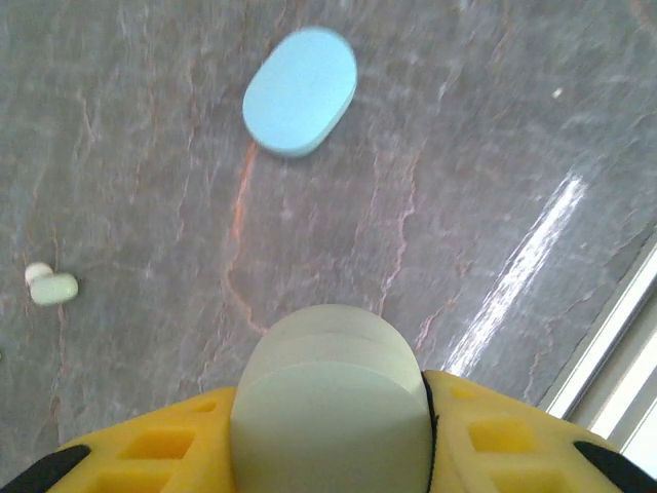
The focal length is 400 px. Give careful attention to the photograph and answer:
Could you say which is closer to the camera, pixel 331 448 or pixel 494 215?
pixel 331 448

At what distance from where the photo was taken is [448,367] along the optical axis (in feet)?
0.661

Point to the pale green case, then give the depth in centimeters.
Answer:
(329,359), 7.0 centimeters

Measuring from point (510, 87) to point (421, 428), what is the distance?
0.605 feet

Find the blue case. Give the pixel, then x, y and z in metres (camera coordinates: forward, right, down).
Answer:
(301, 90), at (0.180, -0.010, -0.070)

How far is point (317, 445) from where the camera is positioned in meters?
0.072

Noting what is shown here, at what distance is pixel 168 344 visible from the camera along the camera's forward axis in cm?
21.0

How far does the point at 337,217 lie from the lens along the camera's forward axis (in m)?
0.204

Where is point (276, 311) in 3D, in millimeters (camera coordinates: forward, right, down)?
(206, -24, 33)

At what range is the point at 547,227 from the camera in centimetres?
19.8

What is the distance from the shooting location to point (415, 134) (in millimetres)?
201

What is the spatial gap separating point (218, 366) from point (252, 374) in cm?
14.4

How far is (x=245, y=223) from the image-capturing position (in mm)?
207

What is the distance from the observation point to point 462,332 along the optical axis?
201 mm

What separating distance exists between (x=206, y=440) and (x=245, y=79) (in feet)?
0.602

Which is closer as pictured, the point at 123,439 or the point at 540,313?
the point at 123,439

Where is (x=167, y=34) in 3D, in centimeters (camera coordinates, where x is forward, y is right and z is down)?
(20.8, -8.1, -11.1)

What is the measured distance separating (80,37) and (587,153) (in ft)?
0.873
